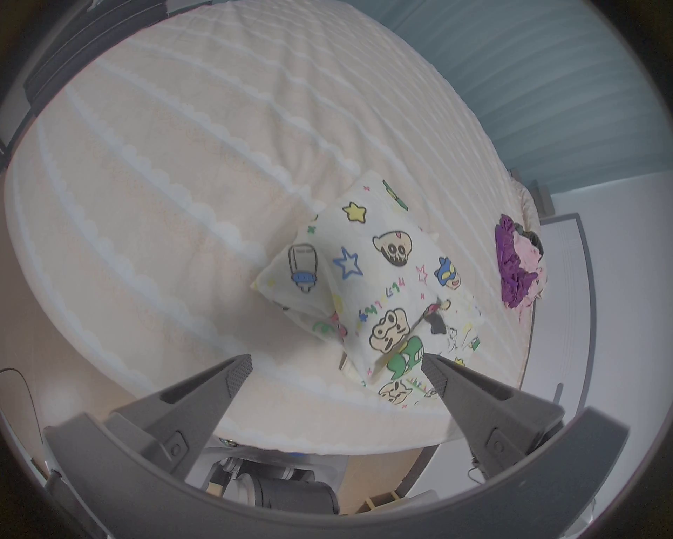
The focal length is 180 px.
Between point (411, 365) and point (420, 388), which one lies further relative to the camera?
point (420, 388)

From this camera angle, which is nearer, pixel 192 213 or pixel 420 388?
pixel 192 213

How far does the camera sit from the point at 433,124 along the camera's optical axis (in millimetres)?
341

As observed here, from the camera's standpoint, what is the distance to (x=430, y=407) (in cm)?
24.5

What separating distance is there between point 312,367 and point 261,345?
54 mm

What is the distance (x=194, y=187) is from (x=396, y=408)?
35.0 centimetres

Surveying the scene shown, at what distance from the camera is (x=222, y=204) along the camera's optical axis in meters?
0.139

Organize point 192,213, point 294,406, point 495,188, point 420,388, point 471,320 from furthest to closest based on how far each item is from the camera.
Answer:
point 495,188 → point 471,320 → point 420,388 → point 294,406 → point 192,213

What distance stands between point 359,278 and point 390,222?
67mm

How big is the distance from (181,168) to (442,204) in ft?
1.259

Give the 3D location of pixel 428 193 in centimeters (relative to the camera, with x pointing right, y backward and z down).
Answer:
(15.9, -27.8, -13.1)

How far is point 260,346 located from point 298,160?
0.616 feet

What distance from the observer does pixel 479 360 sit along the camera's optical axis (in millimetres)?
347

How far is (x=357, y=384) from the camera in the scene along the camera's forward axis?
18.3cm

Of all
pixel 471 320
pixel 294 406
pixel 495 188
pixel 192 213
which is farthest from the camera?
pixel 495 188

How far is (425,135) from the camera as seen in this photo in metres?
0.309

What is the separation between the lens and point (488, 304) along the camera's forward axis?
0.373m

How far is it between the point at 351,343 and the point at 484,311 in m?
0.402

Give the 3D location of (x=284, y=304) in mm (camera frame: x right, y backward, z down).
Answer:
(-40, -139, 27)

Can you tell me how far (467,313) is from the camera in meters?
0.229

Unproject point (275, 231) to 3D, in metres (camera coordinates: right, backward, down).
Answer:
(-0.054, -0.159, -0.034)

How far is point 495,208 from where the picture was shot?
484 mm

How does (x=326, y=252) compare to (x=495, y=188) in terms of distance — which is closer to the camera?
(x=326, y=252)
